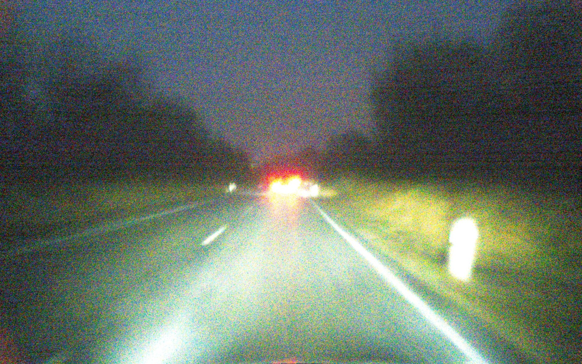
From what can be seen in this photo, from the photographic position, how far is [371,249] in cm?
1094

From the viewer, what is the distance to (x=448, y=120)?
2146 cm

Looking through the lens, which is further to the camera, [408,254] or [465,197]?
[465,197]

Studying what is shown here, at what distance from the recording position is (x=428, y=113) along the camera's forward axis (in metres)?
23.6

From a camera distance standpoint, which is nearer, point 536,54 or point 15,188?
point 536,54

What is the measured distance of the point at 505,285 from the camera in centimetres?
748

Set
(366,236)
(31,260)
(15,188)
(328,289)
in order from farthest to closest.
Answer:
(15,188) > (366,236) > (31,260) > (328,289)

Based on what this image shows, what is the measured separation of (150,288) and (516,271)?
7.75 m

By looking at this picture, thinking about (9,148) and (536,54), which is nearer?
(536,54)

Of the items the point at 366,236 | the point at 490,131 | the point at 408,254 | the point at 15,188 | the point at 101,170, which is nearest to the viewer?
the point at 408,254

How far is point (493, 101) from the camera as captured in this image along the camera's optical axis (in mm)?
18374

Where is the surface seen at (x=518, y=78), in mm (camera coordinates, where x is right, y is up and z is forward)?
(6157, 2640, 13509)

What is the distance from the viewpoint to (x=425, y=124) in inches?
932

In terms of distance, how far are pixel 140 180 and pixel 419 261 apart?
1213 inches

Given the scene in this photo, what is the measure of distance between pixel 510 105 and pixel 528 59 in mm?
2501

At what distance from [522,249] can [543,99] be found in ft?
12.6

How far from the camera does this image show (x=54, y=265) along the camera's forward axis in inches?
350

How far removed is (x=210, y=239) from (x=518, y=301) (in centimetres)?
798

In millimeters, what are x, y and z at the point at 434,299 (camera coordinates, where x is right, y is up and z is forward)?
(1850, -1531, 6540)

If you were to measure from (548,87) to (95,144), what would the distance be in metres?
27.3

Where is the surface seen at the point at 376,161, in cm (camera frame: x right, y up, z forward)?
(639, 130, 3895)

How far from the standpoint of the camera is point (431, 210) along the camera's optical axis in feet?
61.7

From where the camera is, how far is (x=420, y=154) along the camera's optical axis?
24346 millimetres
